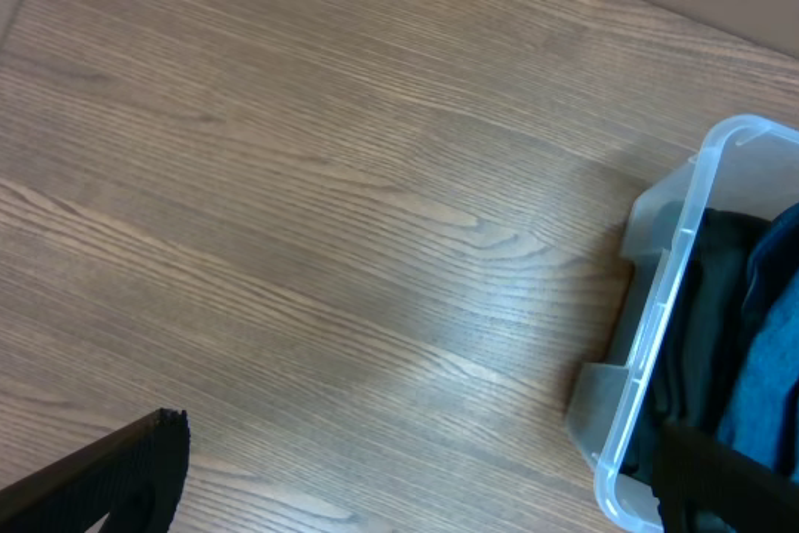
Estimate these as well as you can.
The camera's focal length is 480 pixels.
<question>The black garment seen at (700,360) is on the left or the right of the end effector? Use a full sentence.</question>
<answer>In the photo, the black garment seen at (700,360) is found to the right of the gripper.</answer>
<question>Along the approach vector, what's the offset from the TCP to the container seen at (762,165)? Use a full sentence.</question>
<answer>The container seen at (762,165) lies ahead of the gripper tips, along the gripper axis, by 27.5 centimeters.</answer>
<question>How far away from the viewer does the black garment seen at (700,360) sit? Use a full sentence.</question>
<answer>The z-distance from the camera to the black garment seen at (700,360) is 32.1 centimeters.</answer>
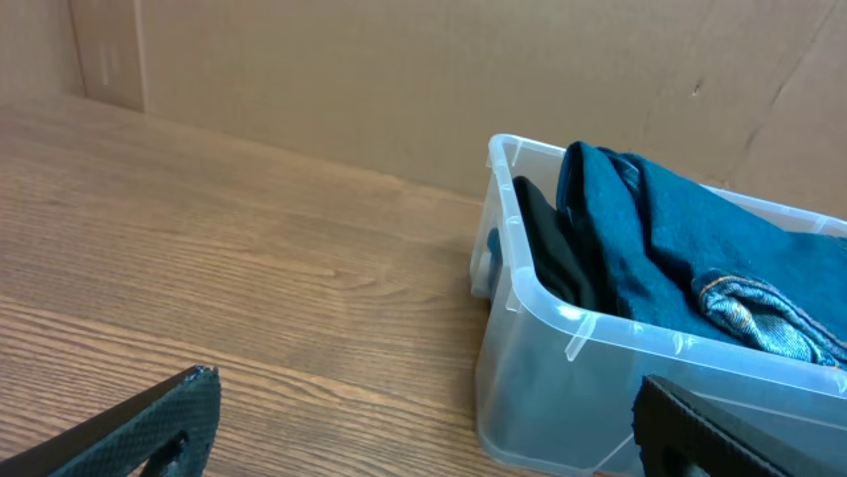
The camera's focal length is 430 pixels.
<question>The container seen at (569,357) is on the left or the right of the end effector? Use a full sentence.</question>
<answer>In the photo, the container seen at (569,357) is found to the right of the gripper.</answer>
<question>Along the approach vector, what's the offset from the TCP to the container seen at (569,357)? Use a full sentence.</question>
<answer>The container seen at (569,357) lies ahead of the gripper tips, along the gripper axis, by 8.8 centimeters.</answer>
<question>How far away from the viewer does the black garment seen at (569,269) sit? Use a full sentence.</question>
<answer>The z-distance from the camera to the black garment seen at (569,269) is 28.4 centimeters.</answer>
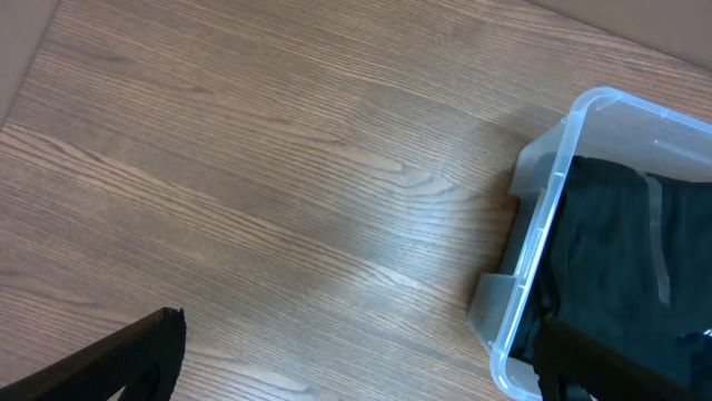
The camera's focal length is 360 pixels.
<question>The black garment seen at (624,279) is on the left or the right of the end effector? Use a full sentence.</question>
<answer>In the photo, the black garment seen at (624,279) is found to the right of the gripper.</answer>
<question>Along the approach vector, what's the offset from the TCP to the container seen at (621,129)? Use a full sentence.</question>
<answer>The container seen at (621,129) lies ahead of the gripper tips, along the gripper axis, by 27.5 centimeters.</answer>
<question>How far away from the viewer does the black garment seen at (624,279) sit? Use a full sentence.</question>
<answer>The z-distance from the camera to the black garment seen at (624,279) is 32.1 centimeters.</answer>
